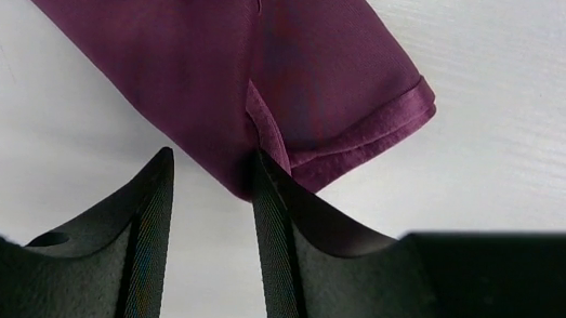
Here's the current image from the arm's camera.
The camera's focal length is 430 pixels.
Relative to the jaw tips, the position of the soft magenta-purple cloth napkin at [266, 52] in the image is higher.
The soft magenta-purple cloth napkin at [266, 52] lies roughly 4.1 cm from the fingertips.
